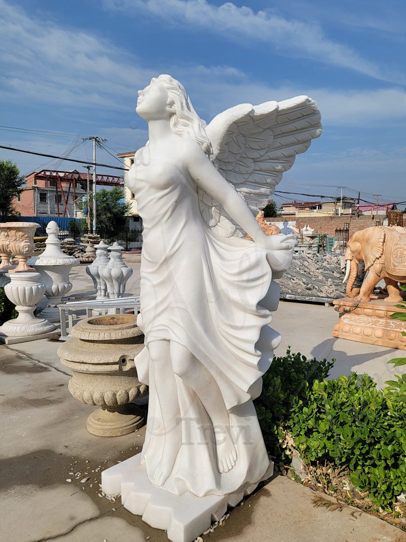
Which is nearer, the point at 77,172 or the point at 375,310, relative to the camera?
the point at 375,310

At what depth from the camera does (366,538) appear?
1845 mm

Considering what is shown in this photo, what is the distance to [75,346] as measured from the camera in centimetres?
290

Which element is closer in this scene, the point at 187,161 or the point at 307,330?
the point at 187,161

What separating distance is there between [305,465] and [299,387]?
19.5 inches

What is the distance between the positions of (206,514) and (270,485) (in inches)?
21.3

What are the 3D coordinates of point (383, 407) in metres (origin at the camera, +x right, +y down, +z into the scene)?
(1.06, 0.81, 2.28)

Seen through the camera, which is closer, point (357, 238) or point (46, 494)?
point (46, 494)

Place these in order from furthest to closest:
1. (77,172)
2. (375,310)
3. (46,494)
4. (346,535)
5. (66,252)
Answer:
(77,172), (66,252), (375,310), (46,494), (346,535)

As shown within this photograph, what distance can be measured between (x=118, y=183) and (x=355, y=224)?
57.5 ft

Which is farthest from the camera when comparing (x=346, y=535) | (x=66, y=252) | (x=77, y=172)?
(x=77, y=172)

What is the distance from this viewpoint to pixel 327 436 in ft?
7.05

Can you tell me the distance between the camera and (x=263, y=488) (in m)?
2.24

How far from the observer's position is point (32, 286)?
5.77 metres

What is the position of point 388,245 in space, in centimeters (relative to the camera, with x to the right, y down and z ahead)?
(260, -36, 543)

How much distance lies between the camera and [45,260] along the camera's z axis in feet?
22.5

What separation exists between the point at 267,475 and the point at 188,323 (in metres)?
1.12

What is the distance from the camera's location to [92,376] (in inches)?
112

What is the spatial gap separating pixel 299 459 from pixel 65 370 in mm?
2932

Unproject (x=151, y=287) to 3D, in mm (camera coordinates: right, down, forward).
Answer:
(-266, 88, 2033)

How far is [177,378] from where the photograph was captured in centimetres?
201

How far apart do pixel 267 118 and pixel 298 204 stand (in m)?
42.1

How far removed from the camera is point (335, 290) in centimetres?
803
